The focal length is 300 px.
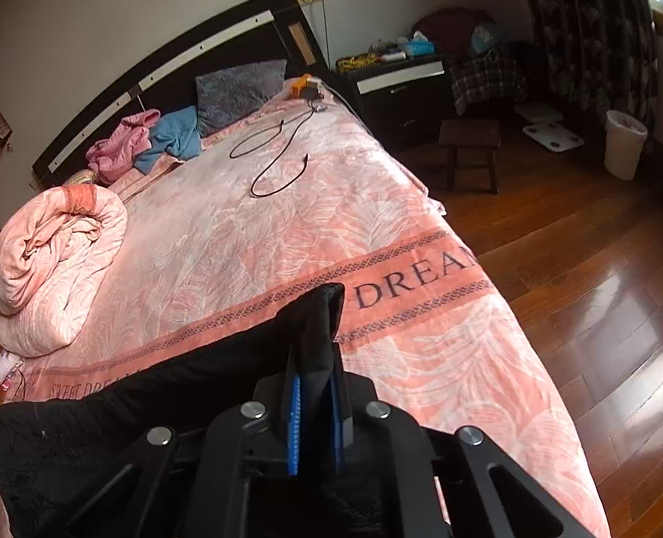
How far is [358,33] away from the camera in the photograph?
1294mm

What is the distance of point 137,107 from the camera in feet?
4.11

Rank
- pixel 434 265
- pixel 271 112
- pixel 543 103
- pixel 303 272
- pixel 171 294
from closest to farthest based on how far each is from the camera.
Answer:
pixel 434 265 → pixel 303 272 → pixel 171 294 → pixel 271 112 → pixel 543 103

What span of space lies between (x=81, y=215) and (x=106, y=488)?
1020mm

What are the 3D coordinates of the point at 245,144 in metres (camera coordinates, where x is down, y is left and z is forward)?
(-0.441, 0.295, 0.967)

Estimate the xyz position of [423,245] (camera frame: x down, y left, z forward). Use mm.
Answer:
(-36, -136, 433)

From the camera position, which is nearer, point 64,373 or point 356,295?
point 356,295

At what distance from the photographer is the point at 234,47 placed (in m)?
1.19

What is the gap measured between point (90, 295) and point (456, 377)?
3.008ft

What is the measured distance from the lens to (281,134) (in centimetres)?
91.5

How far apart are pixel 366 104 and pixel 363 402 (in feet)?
4.74

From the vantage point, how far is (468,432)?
0.220 feet

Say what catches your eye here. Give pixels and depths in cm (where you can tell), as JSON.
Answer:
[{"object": "blue garment", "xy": [173, 140], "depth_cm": 113.0}, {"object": "pink garment", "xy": [120, 144], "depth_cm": 116.6}, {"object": "bed", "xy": [264, 230], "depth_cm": 56.5}, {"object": "pale waste bin", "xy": [624, 142]}, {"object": "dark nightstand", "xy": [403, 93], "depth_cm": 125.3}, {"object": "looped black cable", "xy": [278, 153]}]

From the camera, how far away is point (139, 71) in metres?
1.14

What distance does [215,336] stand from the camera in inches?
16.93

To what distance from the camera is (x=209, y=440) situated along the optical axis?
6.1cm

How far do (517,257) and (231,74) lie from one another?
1477mm

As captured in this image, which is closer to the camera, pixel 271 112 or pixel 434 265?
pixel 434 265
